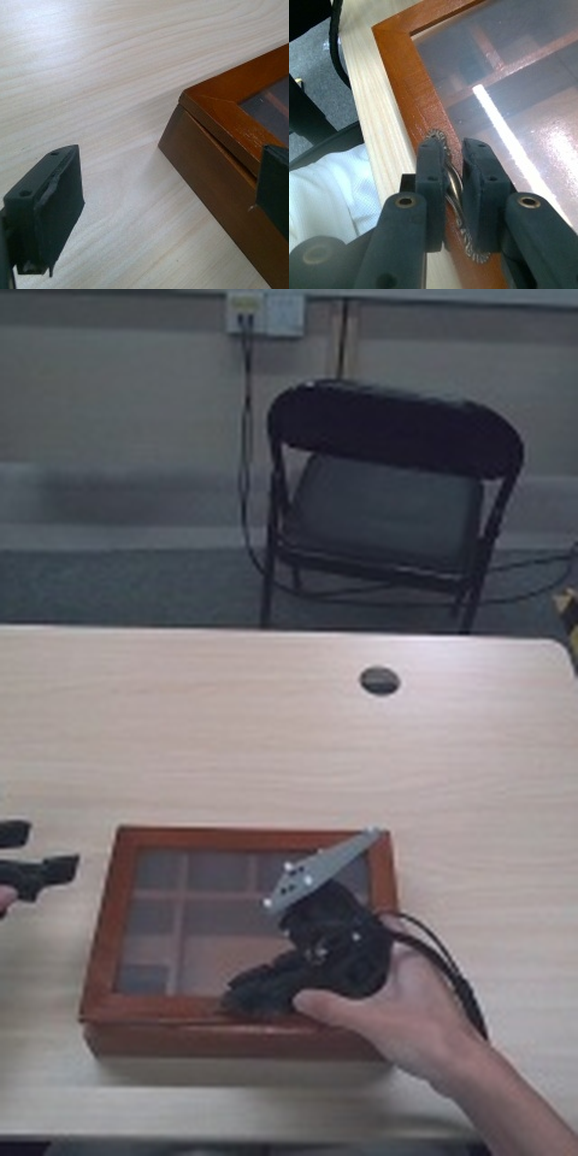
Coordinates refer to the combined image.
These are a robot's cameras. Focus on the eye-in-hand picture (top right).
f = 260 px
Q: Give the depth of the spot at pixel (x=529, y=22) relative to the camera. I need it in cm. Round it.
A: 22 centimeters.
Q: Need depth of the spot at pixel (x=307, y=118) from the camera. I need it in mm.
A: 455 millimeters.
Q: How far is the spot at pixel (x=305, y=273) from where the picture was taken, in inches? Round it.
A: 2 inches.
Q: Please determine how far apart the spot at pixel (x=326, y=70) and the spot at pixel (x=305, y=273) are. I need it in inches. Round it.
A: 65 inches.
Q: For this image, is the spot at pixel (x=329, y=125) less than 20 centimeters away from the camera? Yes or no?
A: No.
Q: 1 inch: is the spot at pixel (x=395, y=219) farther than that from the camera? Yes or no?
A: Yes.
